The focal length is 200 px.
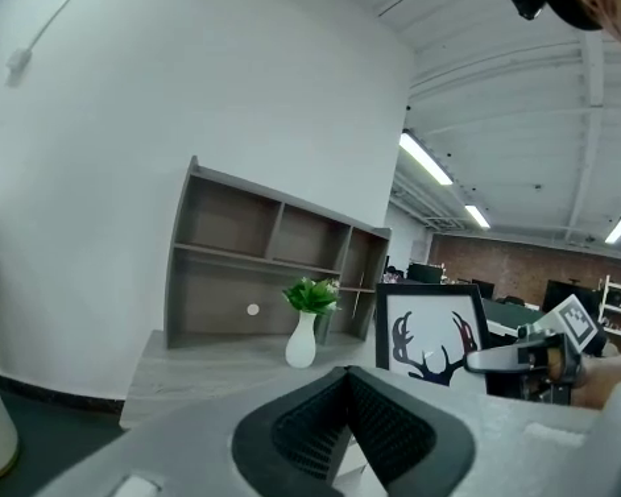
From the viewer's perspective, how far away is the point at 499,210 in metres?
3.12

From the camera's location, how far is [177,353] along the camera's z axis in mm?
553

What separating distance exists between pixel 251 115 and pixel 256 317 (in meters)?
0.83

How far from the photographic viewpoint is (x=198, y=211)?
2.271 feet

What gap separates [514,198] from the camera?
2.46 meters

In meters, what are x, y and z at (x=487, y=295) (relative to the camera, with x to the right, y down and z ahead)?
(4.077, 1.047, 3.410)

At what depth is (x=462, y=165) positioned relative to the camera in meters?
2.45

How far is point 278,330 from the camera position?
87.5cm

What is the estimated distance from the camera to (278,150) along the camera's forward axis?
821mm

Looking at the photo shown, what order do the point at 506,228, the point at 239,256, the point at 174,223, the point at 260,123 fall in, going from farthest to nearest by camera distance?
the point at 506,228
the point at 260,123
the point at 239,256
the point at 174,223

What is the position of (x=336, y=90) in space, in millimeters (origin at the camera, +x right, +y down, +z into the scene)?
(101, -832, 908)

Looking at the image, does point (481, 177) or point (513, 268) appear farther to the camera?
point (513, 268)

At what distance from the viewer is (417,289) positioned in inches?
8.82

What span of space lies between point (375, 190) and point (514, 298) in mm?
3900

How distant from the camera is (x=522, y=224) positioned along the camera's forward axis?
309.2cm

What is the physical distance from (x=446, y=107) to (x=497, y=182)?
1828 millimetres

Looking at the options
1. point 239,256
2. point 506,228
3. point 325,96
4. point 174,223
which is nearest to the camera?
point 174,223

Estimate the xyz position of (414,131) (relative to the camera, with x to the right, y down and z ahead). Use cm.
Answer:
(129.3, -159.9, 222.2)

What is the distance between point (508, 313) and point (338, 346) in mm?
2483

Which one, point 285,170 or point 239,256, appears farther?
point 285,170

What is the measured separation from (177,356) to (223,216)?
1.630 feet

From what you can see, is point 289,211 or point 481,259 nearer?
point 289,211

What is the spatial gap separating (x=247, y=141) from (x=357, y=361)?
99.7cm
